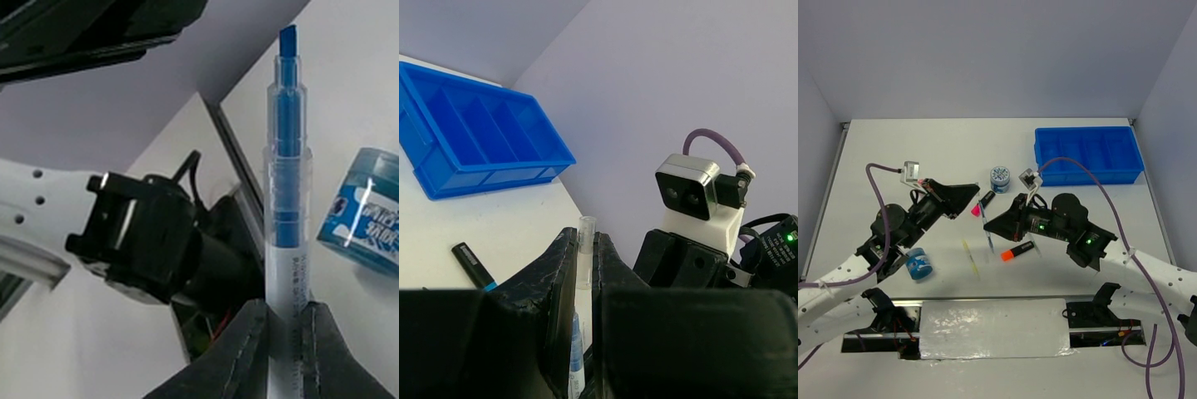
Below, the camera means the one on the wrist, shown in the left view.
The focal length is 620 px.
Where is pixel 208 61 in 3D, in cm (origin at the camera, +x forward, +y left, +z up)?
(73.7, -1.2, 15.9)

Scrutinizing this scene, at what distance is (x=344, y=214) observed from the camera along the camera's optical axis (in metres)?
0.392

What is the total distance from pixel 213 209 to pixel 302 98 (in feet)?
1.611

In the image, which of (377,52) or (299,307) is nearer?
(299,307)

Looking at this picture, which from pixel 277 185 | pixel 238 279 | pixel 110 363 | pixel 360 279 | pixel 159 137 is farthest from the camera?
pixel 159 137

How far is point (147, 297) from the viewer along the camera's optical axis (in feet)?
1.560

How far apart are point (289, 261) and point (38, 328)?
2.437ft

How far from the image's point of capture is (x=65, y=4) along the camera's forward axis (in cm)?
13.1

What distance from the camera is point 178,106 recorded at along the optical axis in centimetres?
76.4

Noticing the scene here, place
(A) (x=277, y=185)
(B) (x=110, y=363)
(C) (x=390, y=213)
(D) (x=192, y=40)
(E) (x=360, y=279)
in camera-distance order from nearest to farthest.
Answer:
(A) (x=277, y=185) → (C) (x=390, y=213) → (E) (x=360, y=279) → (B) (x=110, y=363) → (D) (x=192, y=40)

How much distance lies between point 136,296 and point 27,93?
338 mm

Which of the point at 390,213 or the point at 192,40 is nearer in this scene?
the point at 390,213

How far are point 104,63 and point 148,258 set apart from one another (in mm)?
278

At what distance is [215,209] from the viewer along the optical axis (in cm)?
61.0

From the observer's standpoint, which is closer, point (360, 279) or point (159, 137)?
point (360, 279)

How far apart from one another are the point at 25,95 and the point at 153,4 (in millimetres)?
605

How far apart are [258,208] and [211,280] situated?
0.354 feet

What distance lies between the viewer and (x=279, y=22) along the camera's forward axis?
0.721 m

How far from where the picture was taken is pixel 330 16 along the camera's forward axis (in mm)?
623

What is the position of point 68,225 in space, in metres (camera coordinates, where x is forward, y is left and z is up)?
(0.452, 0.089, -0.019)

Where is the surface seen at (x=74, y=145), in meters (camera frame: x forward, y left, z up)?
(0.772, 0.144, 0.063)

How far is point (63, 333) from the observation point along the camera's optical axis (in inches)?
30.12

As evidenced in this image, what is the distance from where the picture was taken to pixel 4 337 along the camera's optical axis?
0.900 meters
